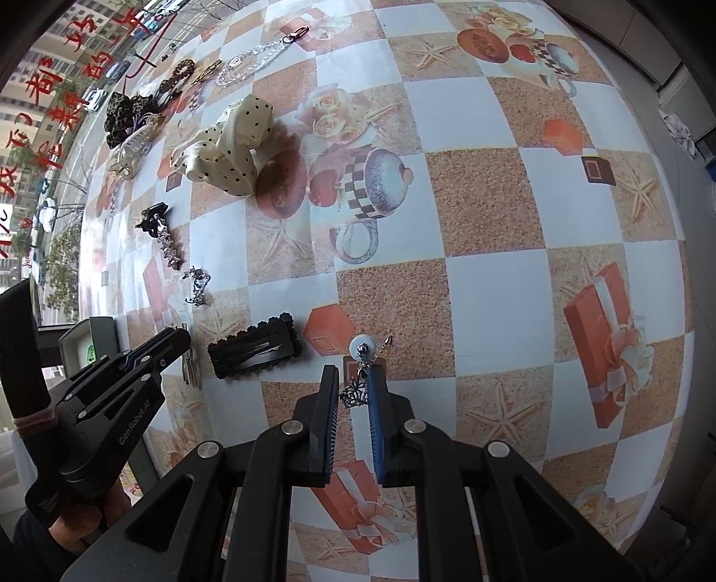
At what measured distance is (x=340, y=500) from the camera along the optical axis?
0.17 metres

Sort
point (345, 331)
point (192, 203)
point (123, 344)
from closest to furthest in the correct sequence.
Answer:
point (345, 331) < point (192, 203) < point (123, 344)

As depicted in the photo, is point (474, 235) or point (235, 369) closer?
point (474, 235)

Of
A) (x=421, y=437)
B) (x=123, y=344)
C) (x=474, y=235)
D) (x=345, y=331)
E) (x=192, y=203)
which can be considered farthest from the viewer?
(x=123, y=344)

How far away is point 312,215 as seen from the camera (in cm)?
16.8

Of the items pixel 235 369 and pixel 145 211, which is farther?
pixel 145 211

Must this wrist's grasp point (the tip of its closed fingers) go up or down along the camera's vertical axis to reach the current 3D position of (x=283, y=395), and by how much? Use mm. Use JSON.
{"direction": "down", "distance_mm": 24}

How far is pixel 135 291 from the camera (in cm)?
23.0

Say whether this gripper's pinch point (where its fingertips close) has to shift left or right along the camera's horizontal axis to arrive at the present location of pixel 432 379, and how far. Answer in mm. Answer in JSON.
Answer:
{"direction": "right", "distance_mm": 46}

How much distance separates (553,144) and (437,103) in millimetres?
82

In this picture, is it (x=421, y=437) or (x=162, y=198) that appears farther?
(x=162, y=198)

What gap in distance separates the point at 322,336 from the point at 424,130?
14.7 cm

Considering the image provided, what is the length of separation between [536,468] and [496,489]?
0.440ft

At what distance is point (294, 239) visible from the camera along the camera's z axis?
0.17 metres

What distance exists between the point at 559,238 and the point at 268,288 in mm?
187

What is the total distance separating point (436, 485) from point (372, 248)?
0.13 meters

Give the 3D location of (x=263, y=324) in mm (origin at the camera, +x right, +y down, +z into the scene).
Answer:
(-56, 12, 172)

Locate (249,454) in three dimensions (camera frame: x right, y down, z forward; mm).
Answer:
(-29, 43, 67)

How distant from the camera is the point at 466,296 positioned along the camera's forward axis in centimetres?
14.2

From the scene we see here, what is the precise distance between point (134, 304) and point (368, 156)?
0.27m

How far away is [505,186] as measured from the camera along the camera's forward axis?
5.20 inches

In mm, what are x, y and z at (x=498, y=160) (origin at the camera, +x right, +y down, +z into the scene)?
(89, -88, 132)

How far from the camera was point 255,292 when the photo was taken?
181 millimetres

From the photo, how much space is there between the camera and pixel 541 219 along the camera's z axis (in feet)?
0.41

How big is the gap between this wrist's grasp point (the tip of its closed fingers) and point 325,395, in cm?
3.9

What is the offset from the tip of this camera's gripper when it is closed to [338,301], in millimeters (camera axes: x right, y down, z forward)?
(-8, -39, 35)

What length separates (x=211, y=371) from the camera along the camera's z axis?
0.20 m
